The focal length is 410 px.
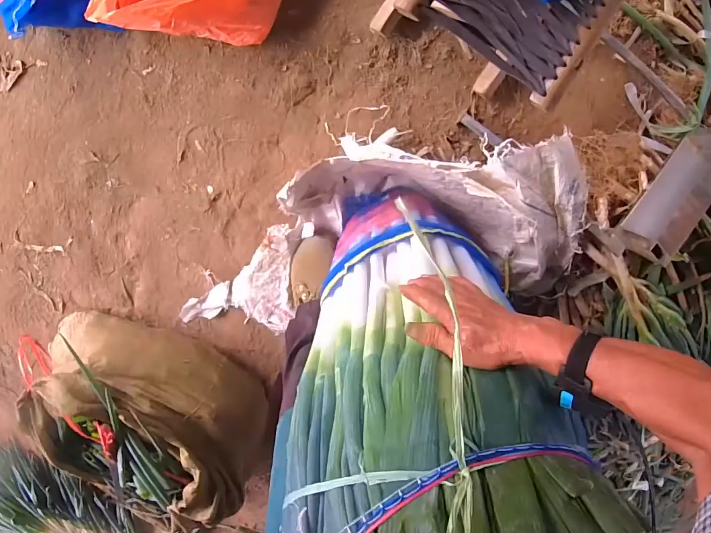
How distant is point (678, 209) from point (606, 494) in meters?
0.661

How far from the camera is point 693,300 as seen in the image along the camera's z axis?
0.808 meters

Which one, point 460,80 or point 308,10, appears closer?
point 308,10

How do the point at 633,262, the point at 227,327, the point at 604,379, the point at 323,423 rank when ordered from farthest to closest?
the point at 227,327 → the point at 633,262 → the point at 323,423 → the point at 604,379

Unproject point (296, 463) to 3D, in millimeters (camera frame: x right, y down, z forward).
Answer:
(-68, 219, 422)

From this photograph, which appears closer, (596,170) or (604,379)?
(604,379)

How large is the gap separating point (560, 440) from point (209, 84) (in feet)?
2.529

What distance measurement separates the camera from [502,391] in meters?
0.377

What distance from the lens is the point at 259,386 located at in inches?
39.57

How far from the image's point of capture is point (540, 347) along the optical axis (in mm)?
356

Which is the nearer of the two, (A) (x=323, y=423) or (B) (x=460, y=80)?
(A) (x=323, y=423)

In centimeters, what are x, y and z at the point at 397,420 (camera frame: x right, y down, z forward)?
(3.8, 14.3, 36.5)

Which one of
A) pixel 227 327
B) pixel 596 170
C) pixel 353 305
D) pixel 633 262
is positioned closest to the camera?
pixel 353 305

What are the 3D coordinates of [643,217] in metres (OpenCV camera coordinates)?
(0.555, -0.109, 0.659)

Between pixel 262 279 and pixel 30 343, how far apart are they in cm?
77.5

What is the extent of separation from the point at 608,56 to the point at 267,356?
103.8cm

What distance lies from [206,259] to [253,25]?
0.491m

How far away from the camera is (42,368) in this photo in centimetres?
97.6

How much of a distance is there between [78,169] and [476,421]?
865 millimetres

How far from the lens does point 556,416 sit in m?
0.377

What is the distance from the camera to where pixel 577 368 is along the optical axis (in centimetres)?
32.4

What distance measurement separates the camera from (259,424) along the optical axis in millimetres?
1009

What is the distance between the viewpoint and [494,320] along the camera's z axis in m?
0.397
